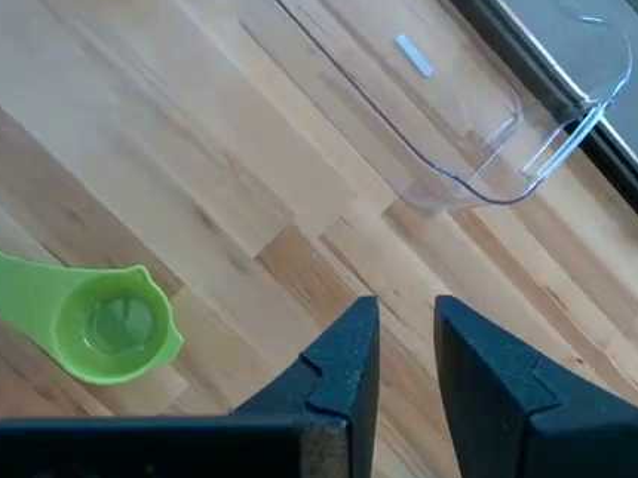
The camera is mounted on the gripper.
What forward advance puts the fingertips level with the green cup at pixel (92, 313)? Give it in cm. The green cup at pixel (92, 313): 17.1 cm.
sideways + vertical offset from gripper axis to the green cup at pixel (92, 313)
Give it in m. It's 0.184 m left and 0.100 m down.
